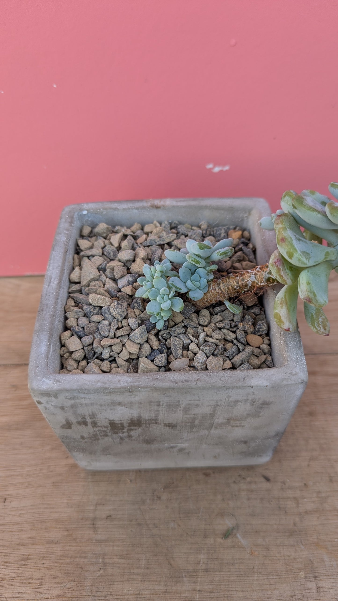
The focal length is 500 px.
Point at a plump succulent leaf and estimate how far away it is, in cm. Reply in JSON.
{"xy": [287, 307], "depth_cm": 21.3}
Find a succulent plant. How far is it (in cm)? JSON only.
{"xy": [159, 292], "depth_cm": 23.0}
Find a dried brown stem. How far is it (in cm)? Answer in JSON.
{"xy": [236, 285], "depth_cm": 23.7}
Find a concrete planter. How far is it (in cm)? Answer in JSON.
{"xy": [173, 395], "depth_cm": 21.4}
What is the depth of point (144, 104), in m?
0.301
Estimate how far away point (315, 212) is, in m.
0.192
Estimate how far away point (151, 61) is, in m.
0.281
